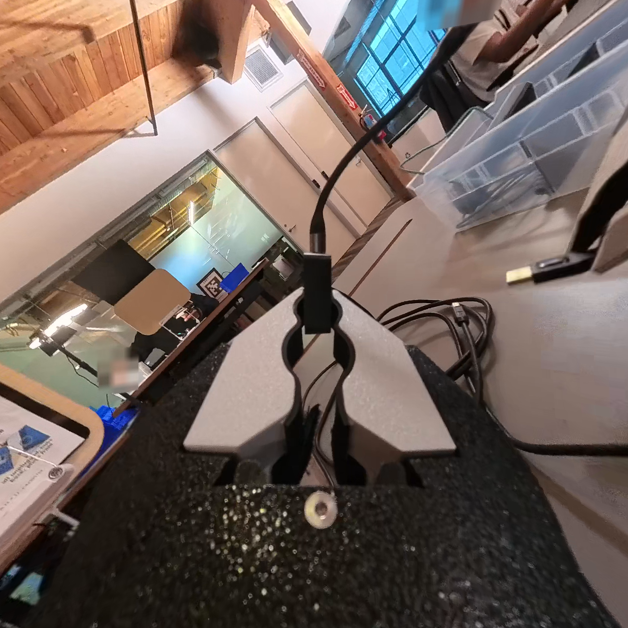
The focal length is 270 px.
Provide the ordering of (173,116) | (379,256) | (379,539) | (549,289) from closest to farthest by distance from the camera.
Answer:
(379,539) → (549,289) → (379,256) → (173,116)

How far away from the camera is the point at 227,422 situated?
0.225 feet

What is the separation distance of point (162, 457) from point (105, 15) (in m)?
3.70

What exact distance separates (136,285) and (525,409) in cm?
171.8

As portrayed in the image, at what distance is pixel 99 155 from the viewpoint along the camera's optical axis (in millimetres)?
3314

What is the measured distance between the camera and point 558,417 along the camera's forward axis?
5.90 inches

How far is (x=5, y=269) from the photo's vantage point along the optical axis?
2914 mm

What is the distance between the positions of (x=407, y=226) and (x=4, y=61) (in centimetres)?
320.7

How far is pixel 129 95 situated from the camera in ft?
11.15

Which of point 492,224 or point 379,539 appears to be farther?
point 492,224

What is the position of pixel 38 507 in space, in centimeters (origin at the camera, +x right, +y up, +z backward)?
(-28.9, -20.4, -28.9)

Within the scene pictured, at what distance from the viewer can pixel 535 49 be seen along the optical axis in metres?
1.37

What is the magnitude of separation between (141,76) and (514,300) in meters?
4.91

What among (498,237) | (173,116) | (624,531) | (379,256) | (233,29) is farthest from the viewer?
(173,116)

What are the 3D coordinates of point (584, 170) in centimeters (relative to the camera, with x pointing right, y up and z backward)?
(26.0, 13.7, -26.2)

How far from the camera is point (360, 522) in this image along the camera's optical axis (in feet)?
0.15

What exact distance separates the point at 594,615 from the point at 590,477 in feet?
0.41

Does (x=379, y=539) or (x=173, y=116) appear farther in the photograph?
(x=173, y=116)

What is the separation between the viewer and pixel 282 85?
14.246 ft

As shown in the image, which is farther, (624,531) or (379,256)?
(379,256)

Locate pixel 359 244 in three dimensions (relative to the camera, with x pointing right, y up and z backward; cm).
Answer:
(73.4, 108.0, -435.4)

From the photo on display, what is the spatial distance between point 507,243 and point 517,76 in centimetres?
27.4

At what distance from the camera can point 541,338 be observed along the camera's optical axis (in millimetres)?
191
